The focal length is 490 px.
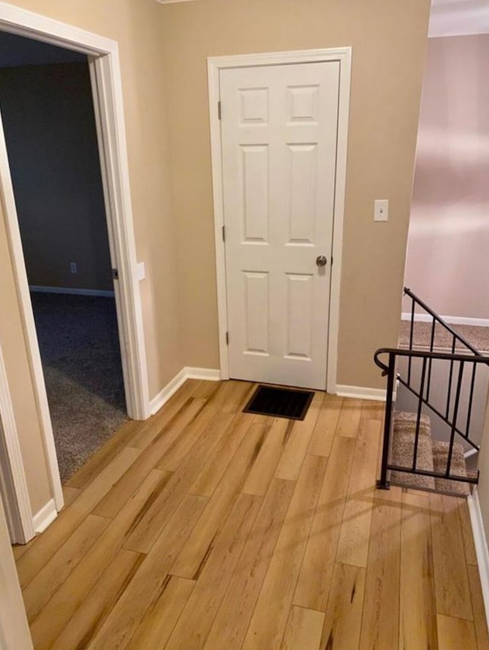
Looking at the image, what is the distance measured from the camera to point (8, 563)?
1.03m

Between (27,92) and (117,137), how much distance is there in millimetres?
3586

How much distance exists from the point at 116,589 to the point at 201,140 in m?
2.50

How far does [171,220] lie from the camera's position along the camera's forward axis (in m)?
3.25

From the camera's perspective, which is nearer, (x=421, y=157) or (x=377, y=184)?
(x=377, y=184)

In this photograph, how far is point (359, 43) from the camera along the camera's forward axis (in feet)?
8.77

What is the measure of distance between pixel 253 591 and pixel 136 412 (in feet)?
4.80

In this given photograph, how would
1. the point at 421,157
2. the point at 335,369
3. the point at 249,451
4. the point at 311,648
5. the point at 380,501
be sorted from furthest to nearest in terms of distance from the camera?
the point at 421,157 > the point at 335,369 > the point at 249,451 > the point at 380,501 > the point at 311,648

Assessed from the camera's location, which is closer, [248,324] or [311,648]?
[311,648]

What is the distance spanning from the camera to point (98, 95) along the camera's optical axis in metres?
2.49

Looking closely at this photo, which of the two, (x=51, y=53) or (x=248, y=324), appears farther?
(x=51, y=53)

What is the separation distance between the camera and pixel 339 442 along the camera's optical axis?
2788 mm

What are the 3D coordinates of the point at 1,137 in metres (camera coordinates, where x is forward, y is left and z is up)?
(1.78, 0.88, 0.68)

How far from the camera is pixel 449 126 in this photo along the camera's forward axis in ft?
14.2

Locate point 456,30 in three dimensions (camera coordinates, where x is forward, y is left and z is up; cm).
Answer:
(403, -174, 241)

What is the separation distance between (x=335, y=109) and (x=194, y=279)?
1384mm

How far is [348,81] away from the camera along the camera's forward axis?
274 centimetres

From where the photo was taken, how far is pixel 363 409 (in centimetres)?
313

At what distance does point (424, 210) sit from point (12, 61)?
436 centimetres

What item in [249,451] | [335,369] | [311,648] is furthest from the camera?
[335,369]

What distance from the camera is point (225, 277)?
332cm

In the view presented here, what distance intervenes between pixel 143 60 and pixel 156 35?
256 millimetres

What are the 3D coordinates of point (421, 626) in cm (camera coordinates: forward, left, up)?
(169, -61, -104)
